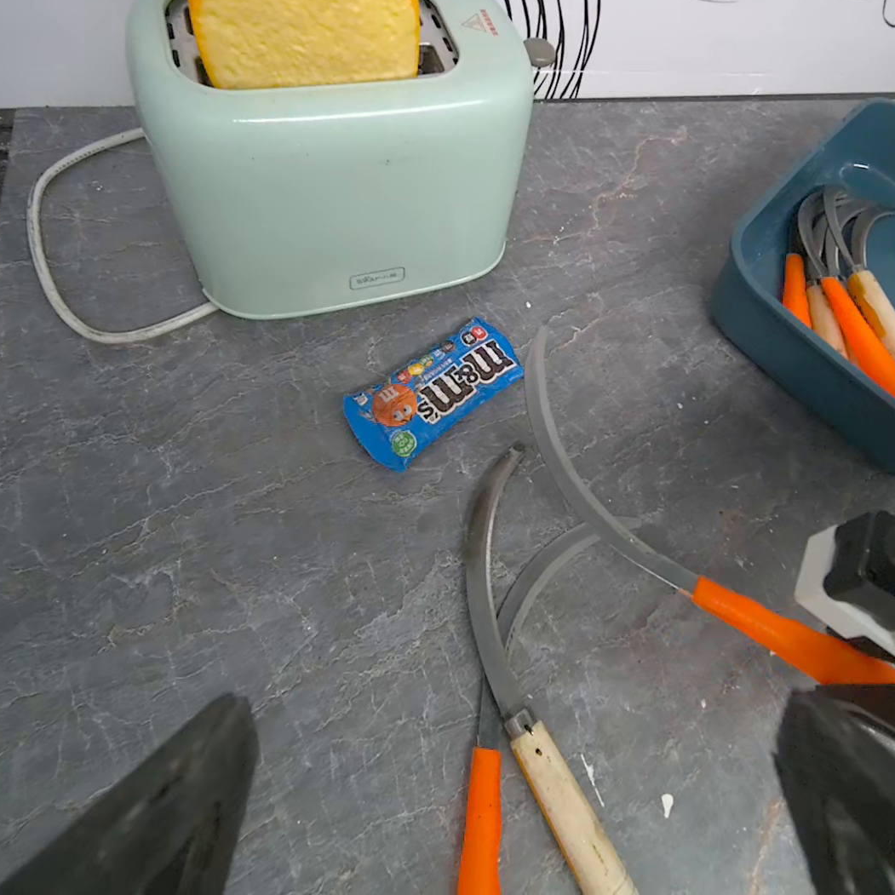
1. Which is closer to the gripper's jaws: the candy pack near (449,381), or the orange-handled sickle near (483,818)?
the orange-handled sickle
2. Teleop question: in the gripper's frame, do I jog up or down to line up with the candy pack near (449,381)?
down
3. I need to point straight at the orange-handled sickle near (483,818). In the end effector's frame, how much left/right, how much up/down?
left: 1.6 cm / down: 22.6 cm
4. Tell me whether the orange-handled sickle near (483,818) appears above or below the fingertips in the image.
below
